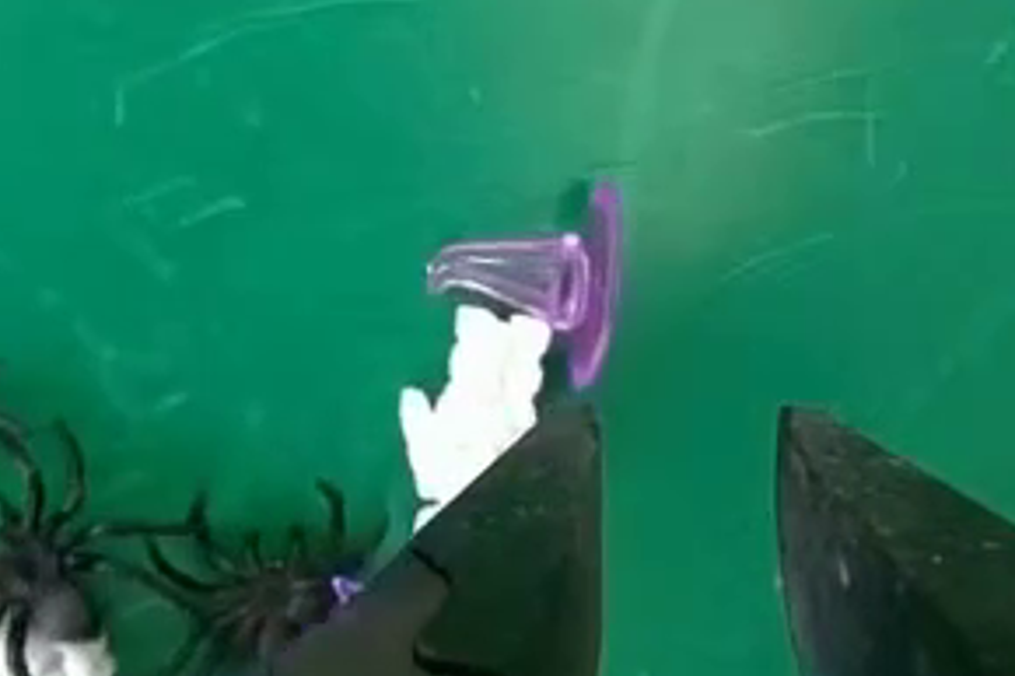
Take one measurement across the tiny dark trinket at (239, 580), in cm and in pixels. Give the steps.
True span ≈ 2.3 cm
Endpoints: (165, 592), (365, 561)
Apparent span = √((365 - 165)² + (592 - 561)²) = 202 px
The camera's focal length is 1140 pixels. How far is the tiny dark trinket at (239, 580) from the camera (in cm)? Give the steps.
Distance = focal length · true span / apparent span = 1140 · 2.3 / 202 = 13.0 cm
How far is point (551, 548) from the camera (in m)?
0.075
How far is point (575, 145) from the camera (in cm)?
13.8
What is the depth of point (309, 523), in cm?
13.5
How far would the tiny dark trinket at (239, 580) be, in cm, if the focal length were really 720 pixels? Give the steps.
Distance = focal length · true span / apparent span = 720 · 2.3 / 202 = 8.2 cm
